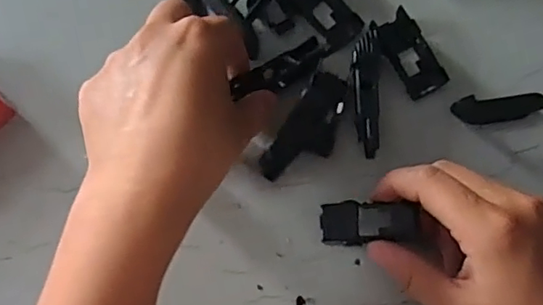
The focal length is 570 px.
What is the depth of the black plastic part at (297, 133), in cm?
32.8
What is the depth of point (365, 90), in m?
0.320
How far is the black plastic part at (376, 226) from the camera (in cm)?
29.9
